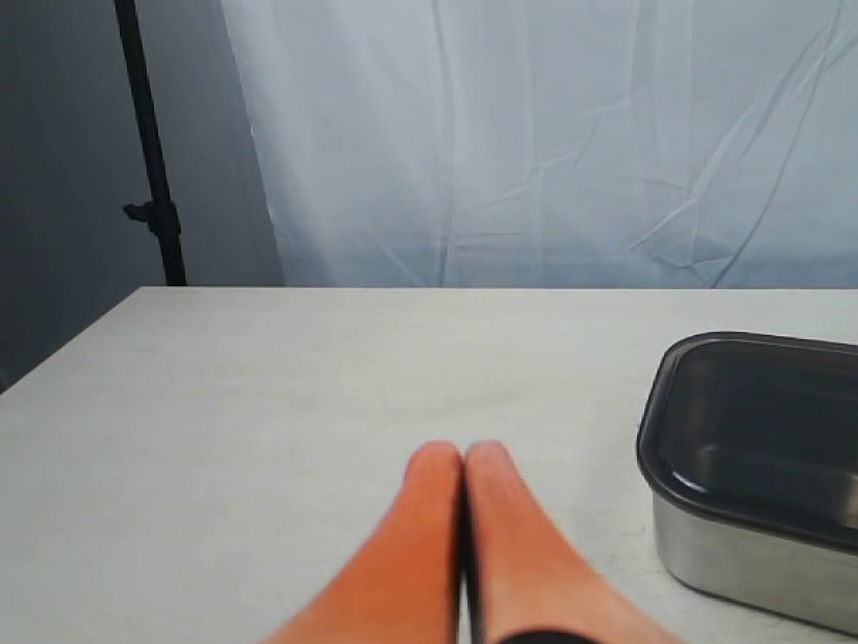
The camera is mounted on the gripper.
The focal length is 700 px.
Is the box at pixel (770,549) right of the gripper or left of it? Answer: right
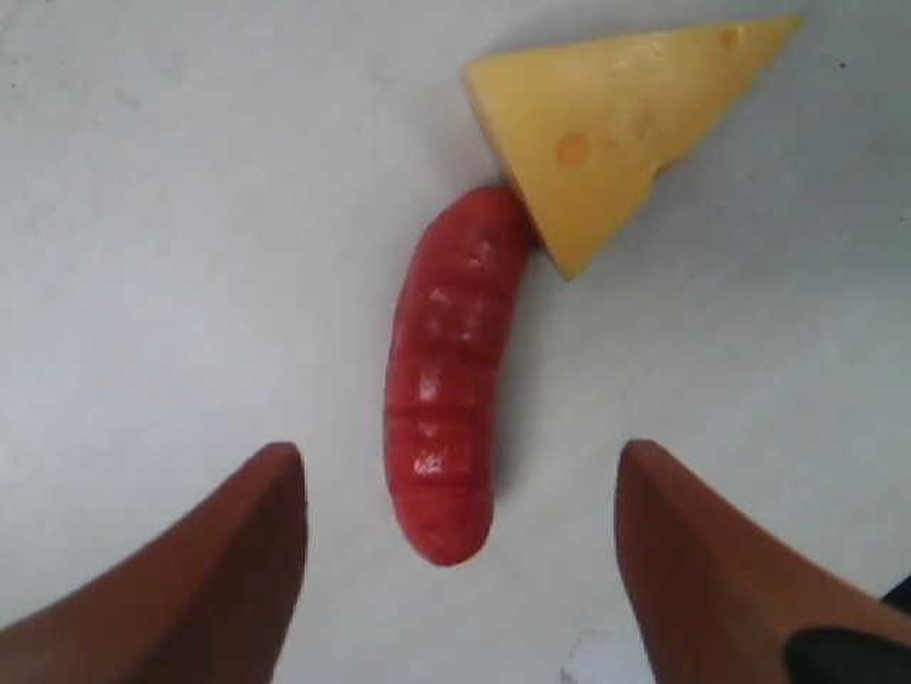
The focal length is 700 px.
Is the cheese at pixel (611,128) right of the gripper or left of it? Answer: right
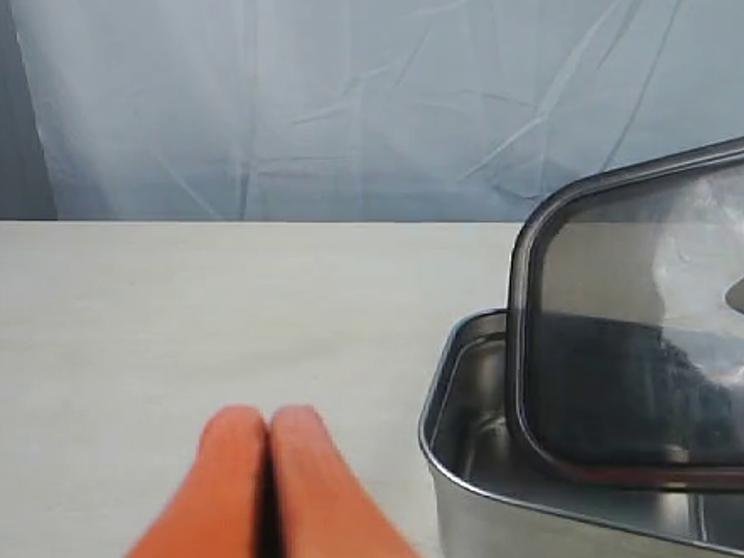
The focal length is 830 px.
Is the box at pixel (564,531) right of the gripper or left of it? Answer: right
